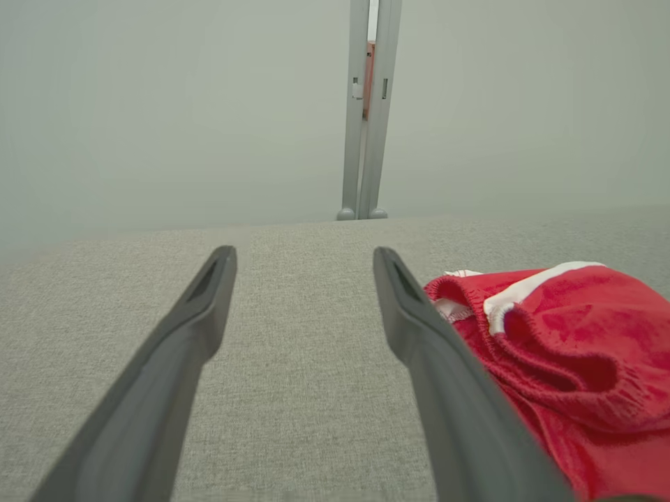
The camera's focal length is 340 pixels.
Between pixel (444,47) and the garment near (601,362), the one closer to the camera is the garment near (601,362).
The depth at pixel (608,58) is sixty-seven centimetres.
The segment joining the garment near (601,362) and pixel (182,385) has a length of twenty centimetres.
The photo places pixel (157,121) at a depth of fifty-eight centimetres.
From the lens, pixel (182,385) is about six centimetres away.
